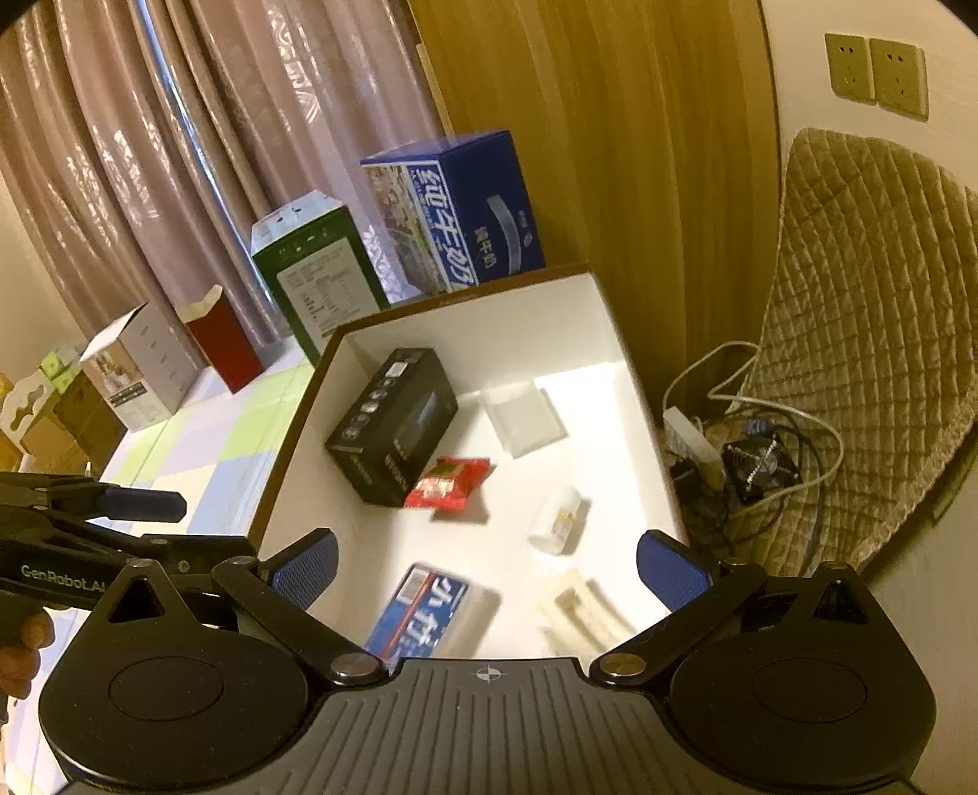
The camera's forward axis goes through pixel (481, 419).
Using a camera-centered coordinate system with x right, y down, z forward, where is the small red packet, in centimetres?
[-3.2, 4.9, 35.1]

